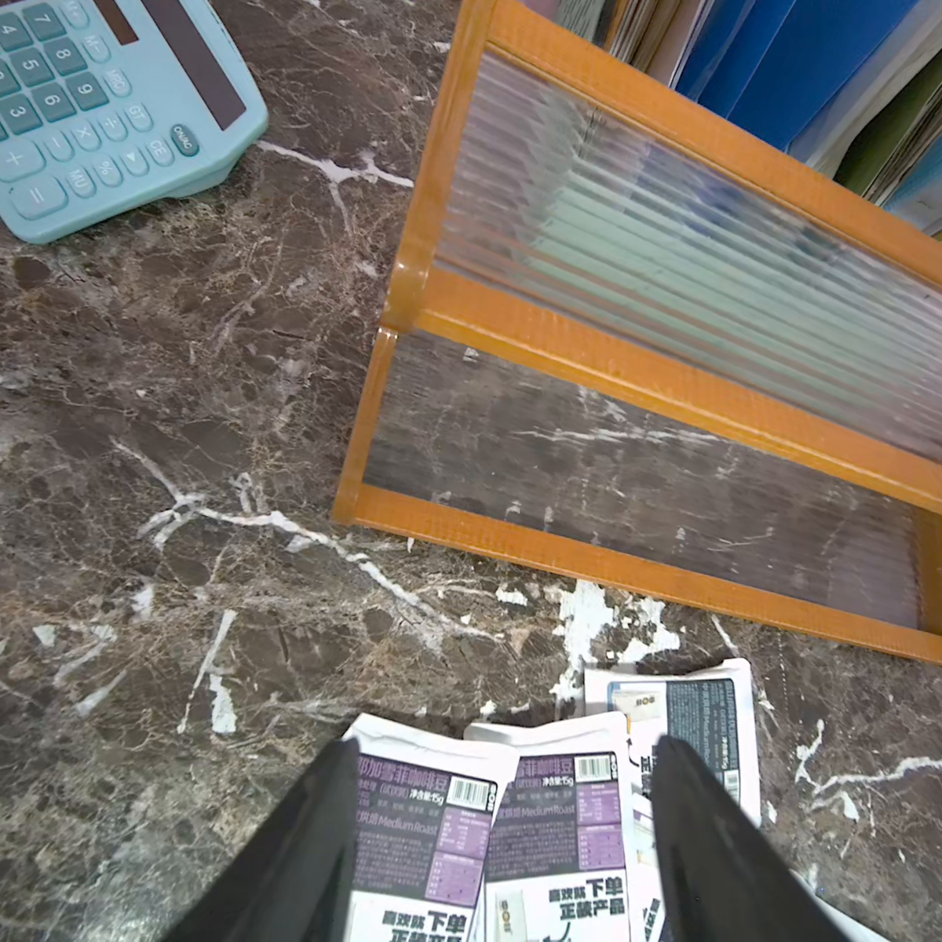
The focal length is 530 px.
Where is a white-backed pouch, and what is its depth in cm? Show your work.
Location: (560, 874)
Opposite edges: (490, 836), (632, 827)
Apparent size = √((632 - 490)² + (836 - 827)²) = 142 px
Actual size ≈ 8.1 cm
Distance from the camera = focal length · actual size / apparent size = 530 · 8.1 / 142 = 30.2 cm
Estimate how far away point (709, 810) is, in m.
0.075
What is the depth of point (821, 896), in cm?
35.0
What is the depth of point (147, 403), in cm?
28.0
